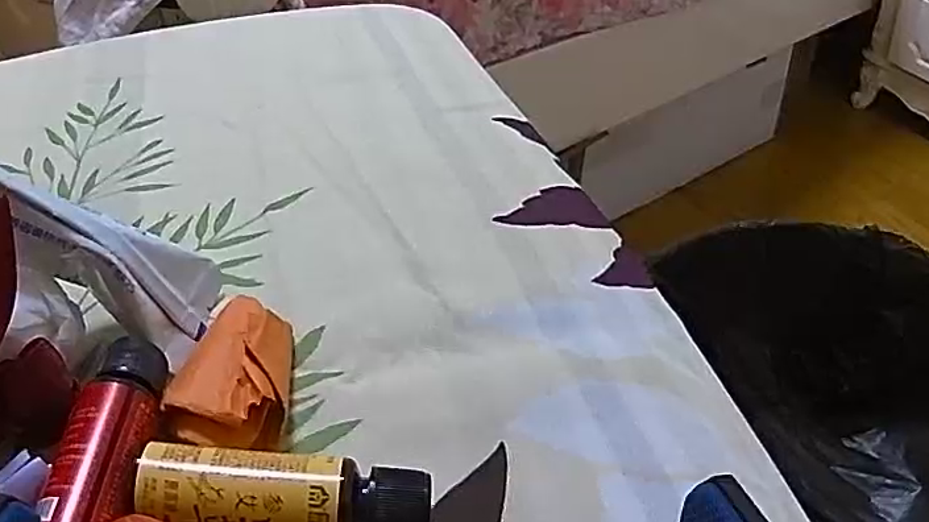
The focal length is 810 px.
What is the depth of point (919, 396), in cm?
37.8
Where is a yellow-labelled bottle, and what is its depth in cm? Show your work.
Pixel: (270, 501)
Edges: (134, 489), (430, 515)
Size in the image = √((430 - 134)² + (515 - 489)²) = 297 px
True size ≈ 6.9 cm
Distance = focal length × true size / size in the image = 810 × 6.9 / 297 = 18.8 cm
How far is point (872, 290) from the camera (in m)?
0.388
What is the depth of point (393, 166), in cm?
32.1
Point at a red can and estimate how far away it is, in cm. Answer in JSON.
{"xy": [110, 423], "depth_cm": 19.4}
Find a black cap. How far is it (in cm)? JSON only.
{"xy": [395, 494], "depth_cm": 18.0}
